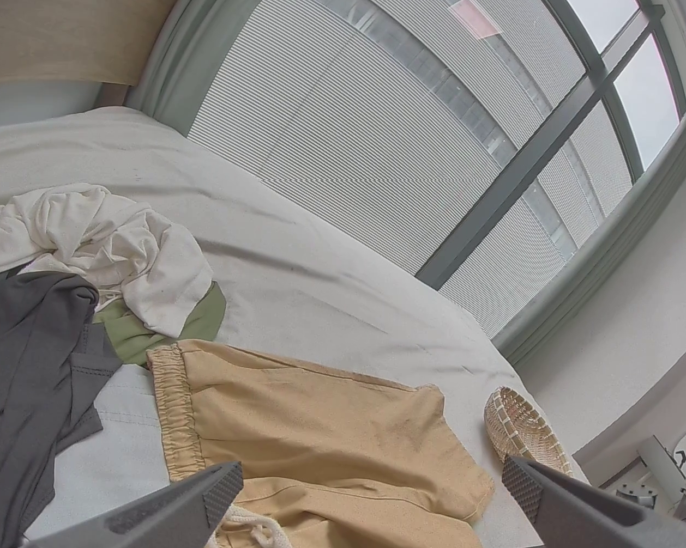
Q1. Camera distance of the surface at (239,195)?
A1. 770 mm.

Q2. What's the length of the vector from the surface at (318,92) to the surface at (377,367)?
A2. 1096 mm.

Q3. Let me know the depth of the surface at (318,92).
A3. 1074 mm.

Q4. Depth estimate for the surface at (279,127), please.
A4. 1105 mm.

Q5. the surface at (415,140) vs the surface at (425,253), which is further away
A5. The surface at (425,253).

Q6. Give the 3D distance separating the surface at (425,253) and the surface at (576,106).
A6. 1186 mm.

Q7. Find the depth of the surface at (377,367).
A7. 480 mm.

